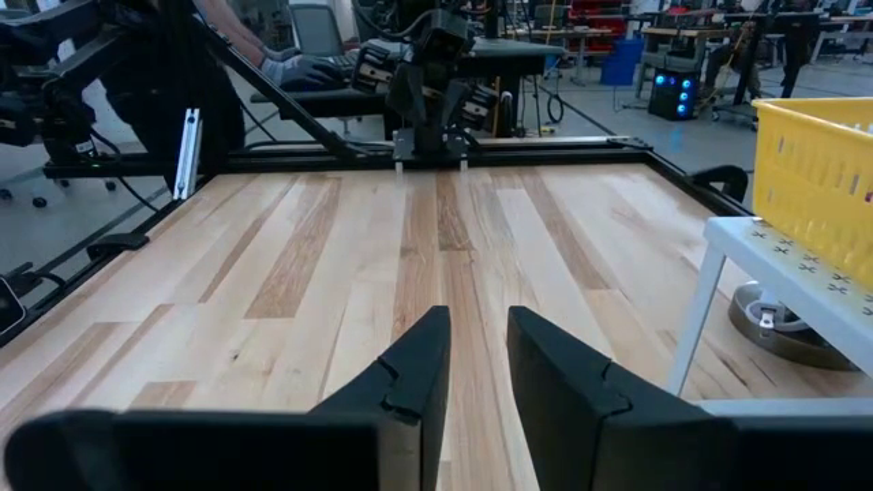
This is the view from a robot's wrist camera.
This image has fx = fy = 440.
in-plane offset from the gripper axis to the yellow bin at 813,157 (millimeters; count right and up as positive):
[152, 26]
